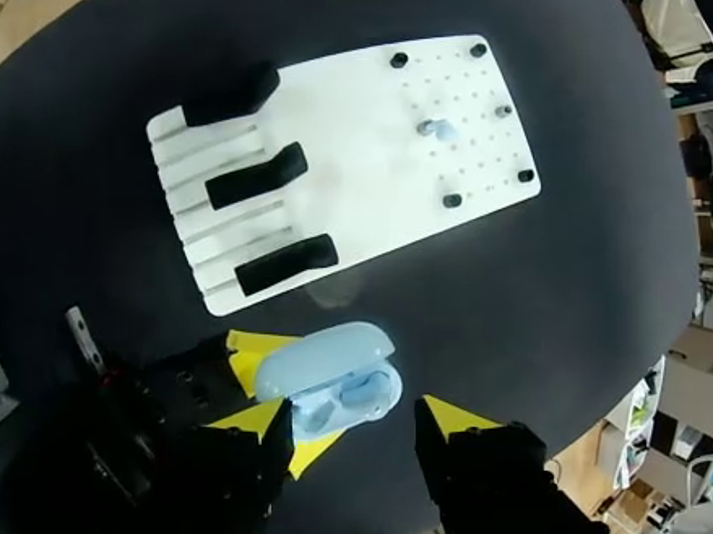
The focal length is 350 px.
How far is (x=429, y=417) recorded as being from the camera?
0.09 metres

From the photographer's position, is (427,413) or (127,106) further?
(127,106)

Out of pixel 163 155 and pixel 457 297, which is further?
pixel 457 297

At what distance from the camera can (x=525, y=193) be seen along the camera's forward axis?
0.897 feet

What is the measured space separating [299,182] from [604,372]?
41.1 centimetres

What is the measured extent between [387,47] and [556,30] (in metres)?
0.22

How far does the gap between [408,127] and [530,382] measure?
0.27 metres

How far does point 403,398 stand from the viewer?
0.911 feet

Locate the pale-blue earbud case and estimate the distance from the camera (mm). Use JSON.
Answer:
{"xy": [327, 377], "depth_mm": 107}

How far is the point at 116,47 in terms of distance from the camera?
0.19 meters

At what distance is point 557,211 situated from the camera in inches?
11.40

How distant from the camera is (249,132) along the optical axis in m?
0.22

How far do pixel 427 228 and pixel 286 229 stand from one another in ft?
0.35

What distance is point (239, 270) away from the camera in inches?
8.25

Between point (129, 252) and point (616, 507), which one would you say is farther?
point (616, 507)

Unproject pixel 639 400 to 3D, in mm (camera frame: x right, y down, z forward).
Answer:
(1262, 588, 1061)

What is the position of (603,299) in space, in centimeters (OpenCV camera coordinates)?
(28.1, 3.5, 31.7)

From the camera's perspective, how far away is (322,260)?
0.21 meters
